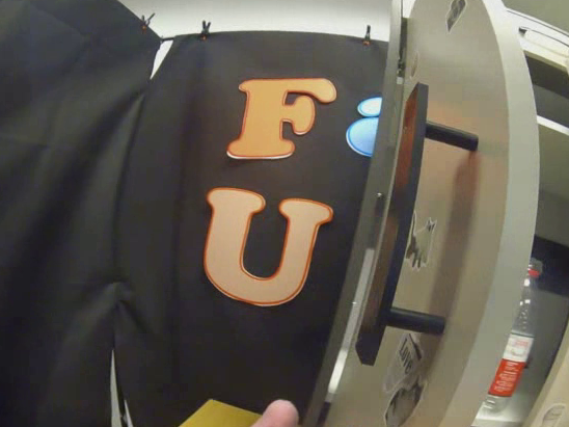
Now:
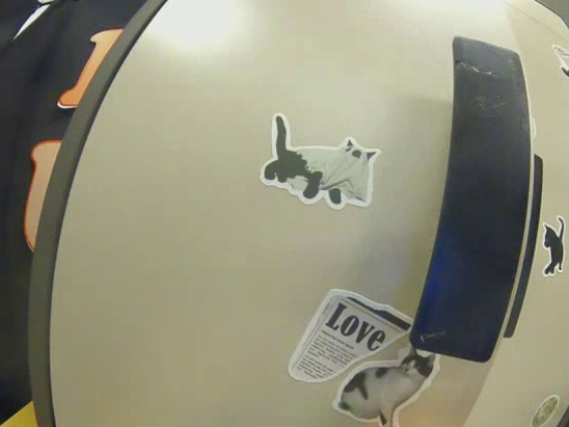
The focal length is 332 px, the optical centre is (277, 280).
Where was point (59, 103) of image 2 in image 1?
[229, 152]
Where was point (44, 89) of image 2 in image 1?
[203, 136]
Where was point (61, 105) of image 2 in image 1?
[232, 155]
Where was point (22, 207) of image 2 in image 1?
[200, 243]
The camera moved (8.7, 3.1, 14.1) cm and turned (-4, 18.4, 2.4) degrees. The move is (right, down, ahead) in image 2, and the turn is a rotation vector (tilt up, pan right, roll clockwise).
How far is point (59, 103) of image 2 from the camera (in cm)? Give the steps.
Match in image 1: (229, 152)
Lens distortion: too large to triangulate
Depth ≈ 47.0 cm
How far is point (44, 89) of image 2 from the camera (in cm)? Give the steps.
Match in image 1: (203, 136)
Lens distortion: too large to triangulate
Depth ≈ 46.7 cm
